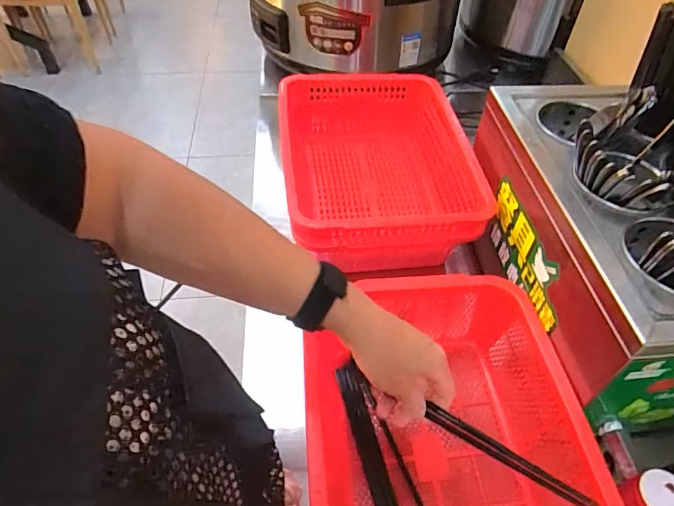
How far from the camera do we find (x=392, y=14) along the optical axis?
0.847 metres

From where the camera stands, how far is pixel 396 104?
0.789 m

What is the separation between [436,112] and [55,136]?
0.625m

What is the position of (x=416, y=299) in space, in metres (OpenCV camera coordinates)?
(0.099, 0.057, 0.566)

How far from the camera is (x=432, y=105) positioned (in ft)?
2.538

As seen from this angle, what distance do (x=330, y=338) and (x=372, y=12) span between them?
63.1 centimetres

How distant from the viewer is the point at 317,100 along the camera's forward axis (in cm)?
76.4

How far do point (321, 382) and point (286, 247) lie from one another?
0.211 m

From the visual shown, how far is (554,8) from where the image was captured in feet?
3.145

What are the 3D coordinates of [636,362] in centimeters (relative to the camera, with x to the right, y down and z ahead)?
(25.3, 9.3, 38.2)

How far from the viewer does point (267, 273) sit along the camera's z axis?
372 mm

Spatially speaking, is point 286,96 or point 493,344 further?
point 286,96

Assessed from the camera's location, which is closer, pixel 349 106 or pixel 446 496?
pixel 446 496

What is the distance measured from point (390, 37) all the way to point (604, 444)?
764 mm

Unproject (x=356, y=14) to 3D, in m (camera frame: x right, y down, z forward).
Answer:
(0.038, -0.442, 0.858)

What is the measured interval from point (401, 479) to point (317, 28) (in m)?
0.786

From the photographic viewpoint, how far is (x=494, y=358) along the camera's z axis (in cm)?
54.3

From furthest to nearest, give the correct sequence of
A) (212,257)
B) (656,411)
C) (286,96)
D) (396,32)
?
1. (396,32)
2. (286,96)
3. (656,411)
4. (212,257)

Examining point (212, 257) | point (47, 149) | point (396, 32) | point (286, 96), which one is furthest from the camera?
point (396, 32)

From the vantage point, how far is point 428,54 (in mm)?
944

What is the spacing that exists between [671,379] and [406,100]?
22.06 inches

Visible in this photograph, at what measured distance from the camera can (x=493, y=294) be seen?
0.538 metres

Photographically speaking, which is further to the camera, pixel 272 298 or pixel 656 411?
pixel 656 411
